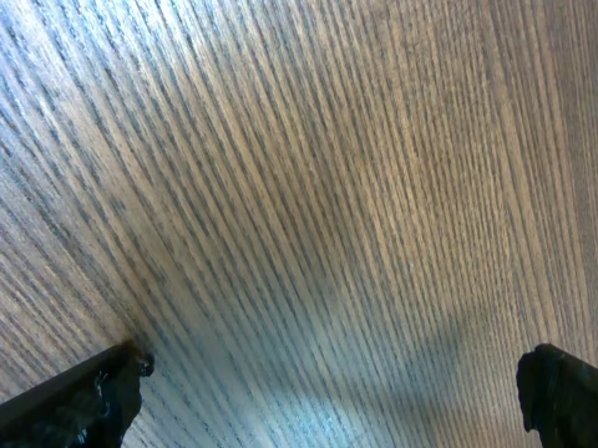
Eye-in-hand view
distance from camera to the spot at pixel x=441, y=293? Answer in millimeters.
120mm.
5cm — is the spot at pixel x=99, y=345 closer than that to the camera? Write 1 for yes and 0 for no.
0
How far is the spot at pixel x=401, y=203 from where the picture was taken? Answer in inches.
4.2in.
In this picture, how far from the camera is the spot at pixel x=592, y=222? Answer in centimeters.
12.5cm.
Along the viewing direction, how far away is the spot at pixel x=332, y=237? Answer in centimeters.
10.5cm.
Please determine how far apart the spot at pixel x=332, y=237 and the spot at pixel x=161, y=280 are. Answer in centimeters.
4.3cm.
